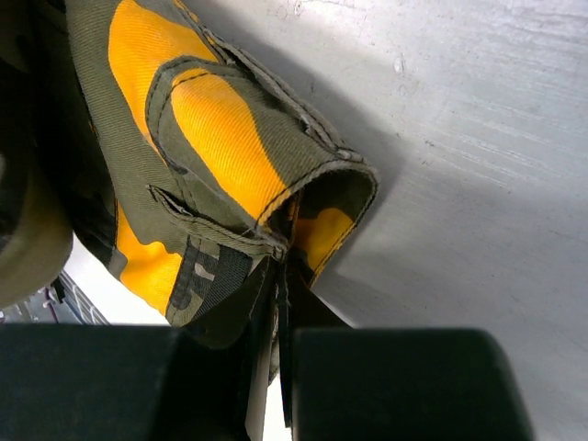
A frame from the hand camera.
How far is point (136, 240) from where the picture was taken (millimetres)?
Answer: About 172mm.
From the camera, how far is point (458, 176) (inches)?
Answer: About 3.6in.
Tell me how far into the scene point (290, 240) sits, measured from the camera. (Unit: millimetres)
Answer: About 115mm.
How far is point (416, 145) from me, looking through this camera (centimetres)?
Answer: About 9.6cm.
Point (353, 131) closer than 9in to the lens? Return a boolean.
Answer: True
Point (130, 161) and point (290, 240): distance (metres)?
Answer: About 0.073m.
